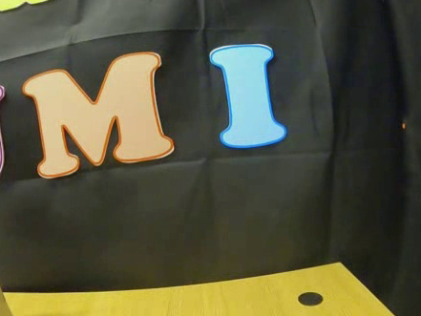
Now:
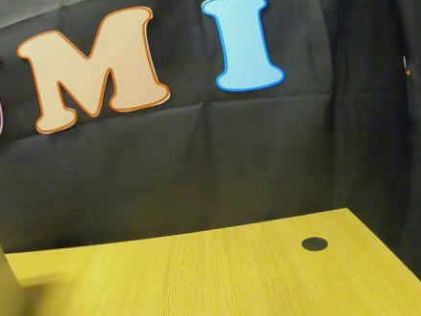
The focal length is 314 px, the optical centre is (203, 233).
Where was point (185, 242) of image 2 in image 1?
[183, 295]
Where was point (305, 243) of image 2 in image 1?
[301, 298]
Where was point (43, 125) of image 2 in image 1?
[45, 169]
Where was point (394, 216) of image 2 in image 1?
[385, 267]
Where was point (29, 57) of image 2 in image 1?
[34, 95]
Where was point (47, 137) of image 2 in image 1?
[48, 182]
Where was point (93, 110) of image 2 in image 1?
[96, 158]
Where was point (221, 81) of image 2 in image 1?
[224, 137]
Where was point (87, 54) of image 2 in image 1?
[93, 99]
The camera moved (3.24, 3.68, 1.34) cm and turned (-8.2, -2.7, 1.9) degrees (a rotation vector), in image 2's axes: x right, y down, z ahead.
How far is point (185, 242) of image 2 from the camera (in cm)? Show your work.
Match in image 1: (183, 295)
Lens distortion: too large to triangulate
Depth ≈ 73.5 cm
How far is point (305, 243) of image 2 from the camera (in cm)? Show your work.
Match in image 1: (301, 298)
Lens distortion: too large to triangulate
Depth ≈ 64.9 cm
